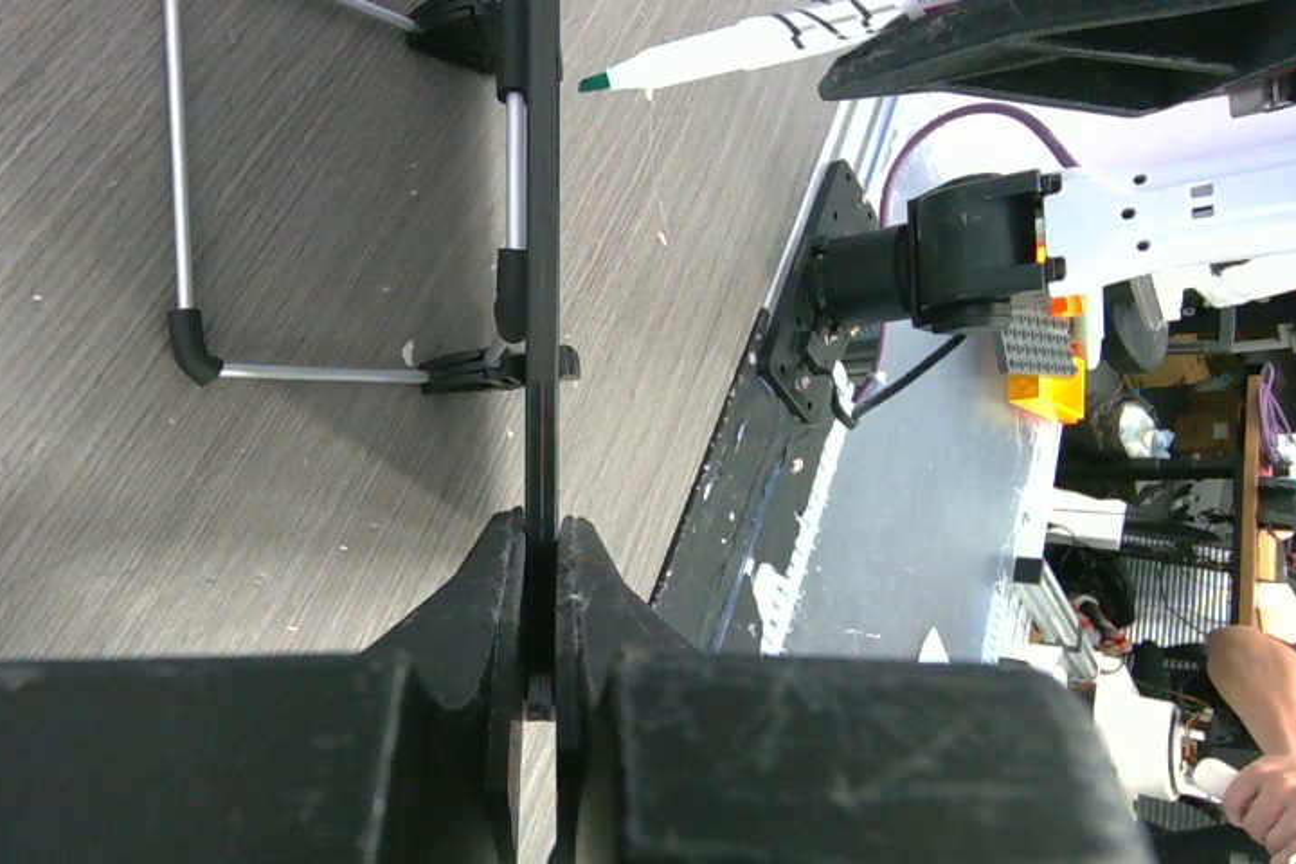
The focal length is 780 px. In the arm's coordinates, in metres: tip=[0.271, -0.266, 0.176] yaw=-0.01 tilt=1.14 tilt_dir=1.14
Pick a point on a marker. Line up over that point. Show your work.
Marker: at (742, 53)
Going straight down, the gripper lands at: (231, 526)
Error right in the picture ≈ 0.033 m
Error up in the picture ≈ 0.098 m
Picture right, in the arm's axes = (cos(yaw), sin(yaw)) = (cos(-0.01), sin(-0.01)) = (1.000, -0.010)
Picture up, in the arm's axes = (-sin(yaw), cos(yaw)) = (0.010, 1.000)
Move = error right · picture right + error up · picture up = 0.033 · (1.000, -0.010) + 0.098 · (0.010, 1.000) = (0.034, 0.098) m
Target = tip + move = (0.271, -0.266) + (0.034, 0.098) = (0.305, -0.168) m
Length of the move = √(0.034² + 0.098²) = 0.104 m
Already lined up (within 0.02 m)? 0.104 ≥ 0.02, so no
